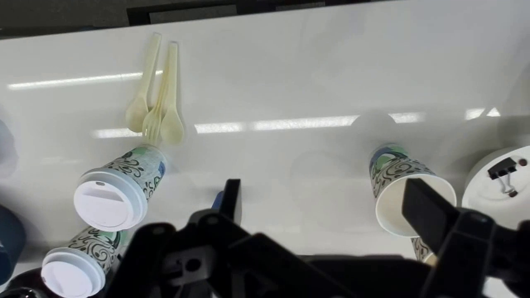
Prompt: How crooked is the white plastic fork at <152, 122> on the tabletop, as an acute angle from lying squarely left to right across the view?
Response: 74°

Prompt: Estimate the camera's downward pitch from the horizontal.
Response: 66°

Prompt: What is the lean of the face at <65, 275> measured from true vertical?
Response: 89°

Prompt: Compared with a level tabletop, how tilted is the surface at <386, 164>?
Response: 83°

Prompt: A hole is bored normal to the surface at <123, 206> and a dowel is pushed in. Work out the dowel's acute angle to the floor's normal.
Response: 1°

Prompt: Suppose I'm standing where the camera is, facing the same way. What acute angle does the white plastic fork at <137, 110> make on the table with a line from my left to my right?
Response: 63°

